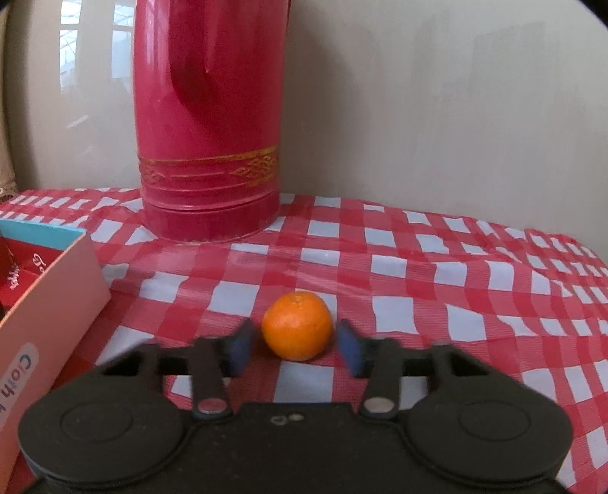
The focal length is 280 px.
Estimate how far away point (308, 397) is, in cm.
13.8
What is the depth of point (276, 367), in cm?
15.2
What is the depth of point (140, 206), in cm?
30.1
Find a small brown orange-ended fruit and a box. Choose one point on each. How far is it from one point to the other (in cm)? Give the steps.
Small brown orange-ended fruit: at (296, 325), depth: about 14.1 cm
Box: at (57, 319), depth: about 12.1 cm
Offset in the image plane: about 14.2 cm
Depth offset = 14.1 - 12.1 = 2.0 cm
Straight-line distance = sqrt(offset in the image plane^2 + depth offset^2) = sqrt(14.2^2 + 2.0^2) = 14.3 cm
